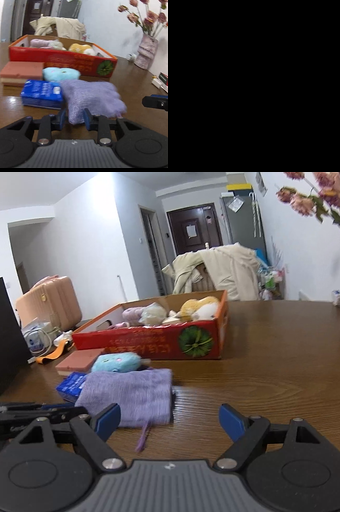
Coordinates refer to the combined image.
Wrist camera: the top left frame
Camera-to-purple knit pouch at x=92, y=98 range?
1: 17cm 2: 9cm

1: 17cm

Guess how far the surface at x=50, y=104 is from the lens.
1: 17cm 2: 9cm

1: 17cm

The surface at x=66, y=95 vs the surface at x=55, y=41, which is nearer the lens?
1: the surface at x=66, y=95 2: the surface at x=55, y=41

1: the surface at x=66, y=95

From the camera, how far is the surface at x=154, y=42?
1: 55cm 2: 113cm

1: 55cm

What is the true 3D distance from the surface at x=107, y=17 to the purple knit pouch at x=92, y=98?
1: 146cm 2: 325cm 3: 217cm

1: 146cm

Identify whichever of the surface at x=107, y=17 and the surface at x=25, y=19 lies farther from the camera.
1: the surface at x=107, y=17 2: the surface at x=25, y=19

2: the surface at x=25, y=19

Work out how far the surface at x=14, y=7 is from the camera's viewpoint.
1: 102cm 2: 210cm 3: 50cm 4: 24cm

2: 210cm

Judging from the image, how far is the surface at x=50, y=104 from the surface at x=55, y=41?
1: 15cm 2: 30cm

2: 30cm

